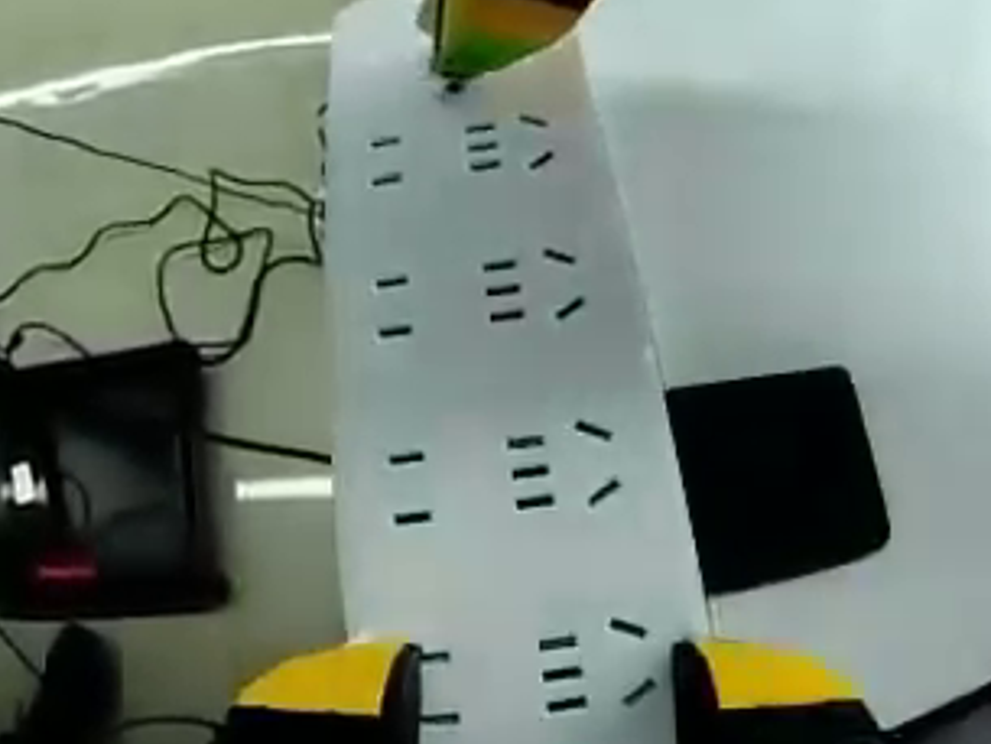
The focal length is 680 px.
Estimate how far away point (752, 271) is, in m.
0.179
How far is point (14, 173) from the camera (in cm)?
100.7
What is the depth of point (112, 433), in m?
0.797
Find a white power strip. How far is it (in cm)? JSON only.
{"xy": [511, 524], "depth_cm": 13.4}
